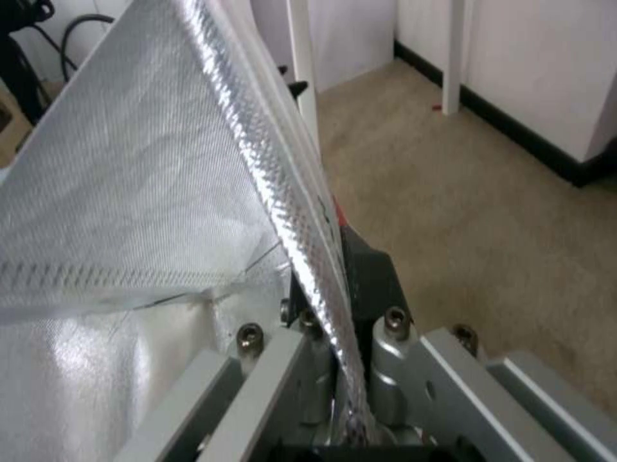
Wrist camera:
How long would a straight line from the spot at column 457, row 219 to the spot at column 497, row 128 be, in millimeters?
They're about 364mm apart.
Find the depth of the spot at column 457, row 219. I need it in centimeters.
84.8cm, roughly.
